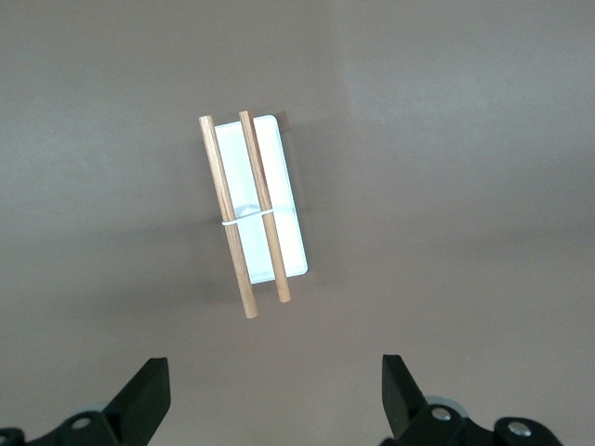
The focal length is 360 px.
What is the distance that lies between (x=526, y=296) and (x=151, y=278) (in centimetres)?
59.1

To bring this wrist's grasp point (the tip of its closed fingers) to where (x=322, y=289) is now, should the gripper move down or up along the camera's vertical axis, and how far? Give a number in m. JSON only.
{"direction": "down", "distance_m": 0.035}

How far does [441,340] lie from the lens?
57.9 centimetres

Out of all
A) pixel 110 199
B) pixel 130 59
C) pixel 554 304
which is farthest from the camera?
pixel 554 304

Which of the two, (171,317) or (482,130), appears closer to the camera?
(482,130)

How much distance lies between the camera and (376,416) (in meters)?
0.60

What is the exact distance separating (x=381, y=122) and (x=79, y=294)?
531 millimetres

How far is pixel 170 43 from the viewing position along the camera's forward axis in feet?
1.62

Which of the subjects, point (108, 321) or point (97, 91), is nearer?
point (97, 91)

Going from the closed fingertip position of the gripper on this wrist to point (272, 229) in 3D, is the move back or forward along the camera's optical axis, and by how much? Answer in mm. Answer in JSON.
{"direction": "forward", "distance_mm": 274}

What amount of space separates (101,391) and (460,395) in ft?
1.97

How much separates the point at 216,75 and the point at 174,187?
17.0cm

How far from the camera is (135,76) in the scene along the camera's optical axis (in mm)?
502

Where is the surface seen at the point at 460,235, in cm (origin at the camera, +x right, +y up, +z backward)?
(24.4, -1.3, -54.7)

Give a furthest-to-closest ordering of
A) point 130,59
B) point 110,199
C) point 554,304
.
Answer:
point 554,304
point 110,199
point 130,59

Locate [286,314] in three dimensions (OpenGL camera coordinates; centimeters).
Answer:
(-2.1, -13.8, -57.0)

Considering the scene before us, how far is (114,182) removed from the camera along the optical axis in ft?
1.74

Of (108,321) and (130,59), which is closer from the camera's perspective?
(130,59)

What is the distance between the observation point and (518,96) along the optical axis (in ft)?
1.67

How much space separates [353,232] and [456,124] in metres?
0.21

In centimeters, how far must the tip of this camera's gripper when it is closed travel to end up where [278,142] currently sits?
39.4

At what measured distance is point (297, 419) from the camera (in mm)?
606

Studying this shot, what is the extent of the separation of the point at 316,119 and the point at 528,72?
30.5 centimetres

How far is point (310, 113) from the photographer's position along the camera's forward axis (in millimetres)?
512

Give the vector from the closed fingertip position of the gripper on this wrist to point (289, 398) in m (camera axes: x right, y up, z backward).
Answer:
(-0.008, -0.223, -0.434)

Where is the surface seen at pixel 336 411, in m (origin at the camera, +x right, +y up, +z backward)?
(0.060, -0.310, -0.603)

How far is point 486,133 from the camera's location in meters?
0.52
